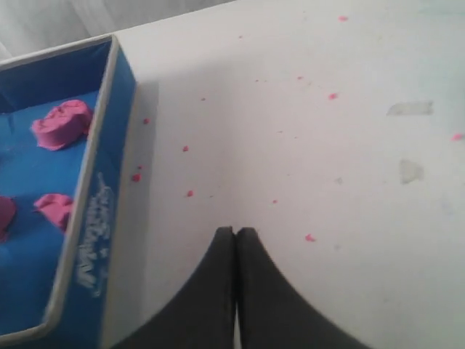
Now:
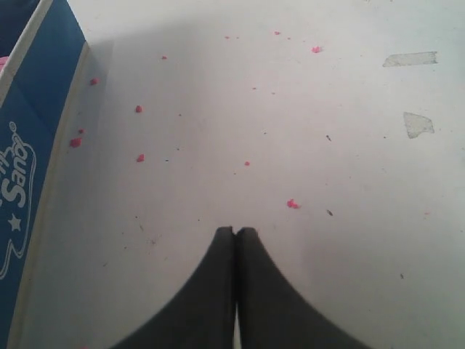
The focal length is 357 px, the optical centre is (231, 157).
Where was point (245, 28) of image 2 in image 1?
[270, 72]
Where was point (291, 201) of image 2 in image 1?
[309, 236]
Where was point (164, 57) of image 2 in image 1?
[203, 99]
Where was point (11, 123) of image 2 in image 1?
[99, 173]
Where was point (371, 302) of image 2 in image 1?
[366, 318]
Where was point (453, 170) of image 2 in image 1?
[436, 214]
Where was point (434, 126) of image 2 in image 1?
[424, 174]
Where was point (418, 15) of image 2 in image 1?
[422, 64]
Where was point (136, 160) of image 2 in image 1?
[187, 195]
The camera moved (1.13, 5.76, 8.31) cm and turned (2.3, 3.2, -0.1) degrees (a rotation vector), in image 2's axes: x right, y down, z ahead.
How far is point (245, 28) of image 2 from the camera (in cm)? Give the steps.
Same point in image 1: (270, 72)
Lens distortion: small
Corrected for the turn = (270, 72) rotated by (-2.3, -3.2, 0.1) degrees = (250, 87)
Parallax in y = 87 − 28 = 59 px
Pixels from centre = 87 − 157 = -70 px
Depth = (focal length × move down − pixels from centre × move ahead) ÷ parallax = (357 × 5.76 − (-70) × 8.31) ÷ 59 = (2056.32 − (-581.7)) ÷ 59 = 2638.02 ÷ 59 = 44.7 cm
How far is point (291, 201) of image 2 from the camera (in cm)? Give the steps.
Same point in image 1: (309, 236)
Lens distortion: small
Corrected for the turn = (309, 236) rotated by (-2.3, -3.2, 0.1) degrees = (289, 250)
Parallax in y = 250 − 201 = 49 px
Pixels from centre = 250 − 157 = 93 px
Depth = (focal length × move down − pixels from centre × move ahead) ÷ parallax = (357 × 5.76 − 93 × 8.31) ÷ 49 = (2056.32 − 772.83) ÷ 49 = 1283.49 ÷ 49 = 26.2 cm
